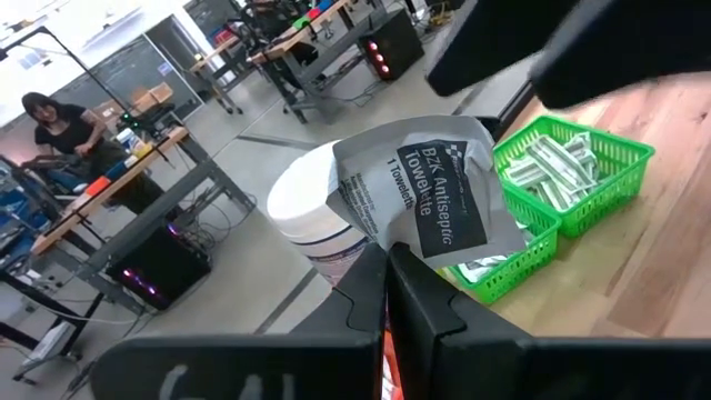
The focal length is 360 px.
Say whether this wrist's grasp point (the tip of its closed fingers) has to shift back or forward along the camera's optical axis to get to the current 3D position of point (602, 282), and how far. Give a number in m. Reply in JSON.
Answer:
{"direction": "forward", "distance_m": 0.224}

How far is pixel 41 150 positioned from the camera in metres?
2.90

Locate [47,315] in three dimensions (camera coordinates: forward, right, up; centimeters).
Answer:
(333.7, -291.3, -105.1)

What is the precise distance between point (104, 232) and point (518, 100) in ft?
11.09

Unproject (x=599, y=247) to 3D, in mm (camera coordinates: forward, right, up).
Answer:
(360, 244, -45)

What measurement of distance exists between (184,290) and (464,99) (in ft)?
8.13

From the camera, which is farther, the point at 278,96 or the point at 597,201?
the point at 278,96

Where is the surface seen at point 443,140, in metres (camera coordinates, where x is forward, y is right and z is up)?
(0.090, 0.022, 0.016)

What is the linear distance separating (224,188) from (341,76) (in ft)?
5.42

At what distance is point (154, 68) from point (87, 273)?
3.53 metres

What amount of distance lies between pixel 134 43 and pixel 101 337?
385.3cm

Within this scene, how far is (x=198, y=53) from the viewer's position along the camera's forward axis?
5181mm

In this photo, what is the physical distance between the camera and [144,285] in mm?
2519

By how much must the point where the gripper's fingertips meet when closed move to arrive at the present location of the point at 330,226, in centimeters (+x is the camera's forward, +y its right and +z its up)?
(18.0, -3.2, 0.1)

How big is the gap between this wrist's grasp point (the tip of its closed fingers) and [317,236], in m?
0.19

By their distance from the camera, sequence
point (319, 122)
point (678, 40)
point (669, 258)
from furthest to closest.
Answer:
point (319, 122)
point (669, 258)
point (678, 40)

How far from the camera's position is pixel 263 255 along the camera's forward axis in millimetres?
2454

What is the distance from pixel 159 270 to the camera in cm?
253.7

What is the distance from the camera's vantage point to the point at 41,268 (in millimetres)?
3466

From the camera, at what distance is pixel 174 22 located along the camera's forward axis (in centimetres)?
494.9

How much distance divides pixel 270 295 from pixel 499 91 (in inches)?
77.10

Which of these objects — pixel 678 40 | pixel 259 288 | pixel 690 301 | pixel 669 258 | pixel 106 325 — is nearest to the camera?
pixel 678 40

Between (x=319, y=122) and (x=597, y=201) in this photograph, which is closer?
(x=597, y=201)

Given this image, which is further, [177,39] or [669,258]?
[177,39]

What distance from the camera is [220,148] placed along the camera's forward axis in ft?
16.09

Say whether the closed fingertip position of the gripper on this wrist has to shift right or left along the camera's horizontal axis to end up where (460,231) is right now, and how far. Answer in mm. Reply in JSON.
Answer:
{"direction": "right", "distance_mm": 19}

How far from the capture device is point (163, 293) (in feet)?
8.49
